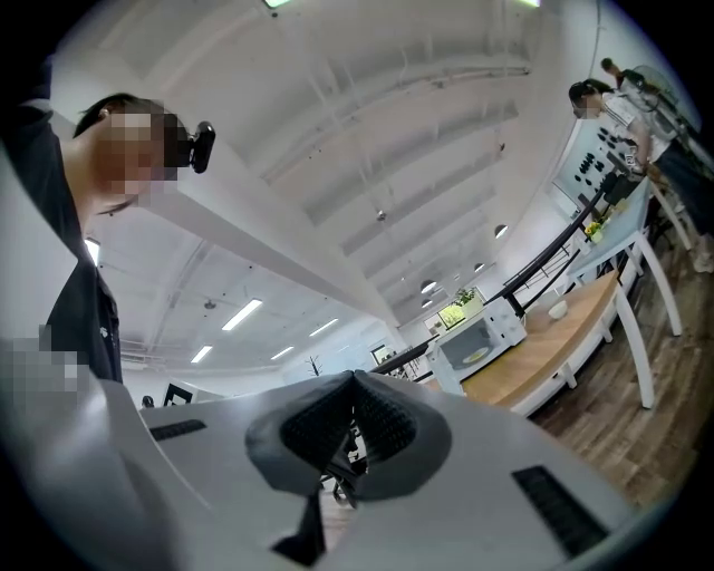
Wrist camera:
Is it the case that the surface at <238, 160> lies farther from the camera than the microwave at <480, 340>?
yes
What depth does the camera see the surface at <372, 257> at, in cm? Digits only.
443.7
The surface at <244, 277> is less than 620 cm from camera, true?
yes
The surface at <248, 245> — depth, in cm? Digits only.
110.7
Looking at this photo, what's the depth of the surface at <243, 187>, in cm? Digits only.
124.9
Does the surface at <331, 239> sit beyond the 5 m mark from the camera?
no
